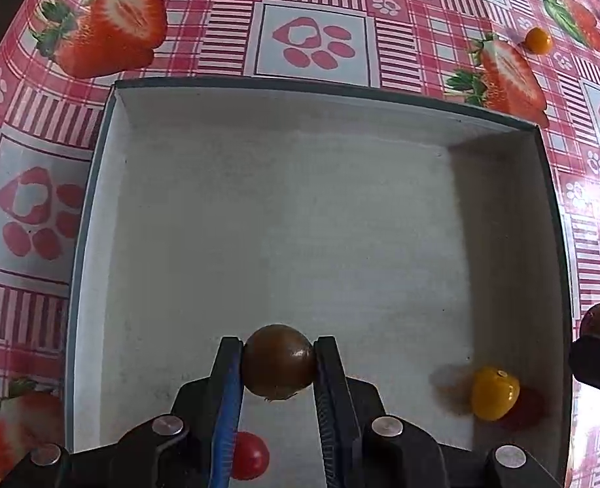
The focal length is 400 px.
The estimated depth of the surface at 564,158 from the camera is 22.4cm.
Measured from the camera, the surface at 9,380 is 13.9cm away.
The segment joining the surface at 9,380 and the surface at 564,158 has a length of 33.9cm.
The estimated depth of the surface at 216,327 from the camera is 16.6cm.
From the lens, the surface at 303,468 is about 15.4cm away.
